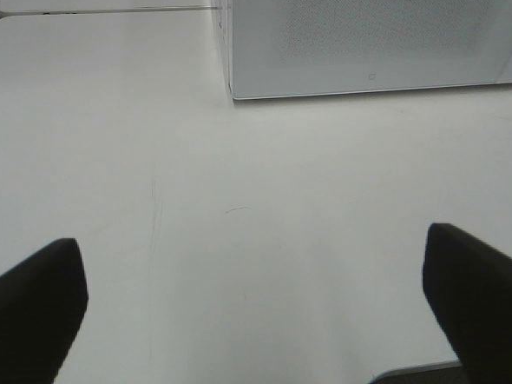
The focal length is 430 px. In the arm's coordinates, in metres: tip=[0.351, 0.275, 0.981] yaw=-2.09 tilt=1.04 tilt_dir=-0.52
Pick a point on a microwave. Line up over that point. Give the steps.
Microwave: at (371, 29)
Going straight down, the gripper lands: below the image
Error right in the image ≈ 0.136 m
Error up in the image ≈ 0.369 m
Image right, in the arm's axes = (cos(yaw), sin(yaw)) = (cos(-2.09), sin(-2.09)) = (-0.496, -0.868)
Image up, in the arm's axes = (-sin(yaw), cos(yaw)) = (0.868, -0.496)
Move = error right × image right + error up × image up = 0.136 × (-0.496, -0.868) + 0.369 × (0.868, -0.496) = (0.253, -0.301) m
Target = tip + move = (0.351, 0.275) + (0.253, -0.301) = (0.604, -0.026) m
Distance to move = √(0.253² + (-0.301)²) = 0.393 m
Lined up before moving (within 0.02 m)? 0.393 ≥ 0.02, so no
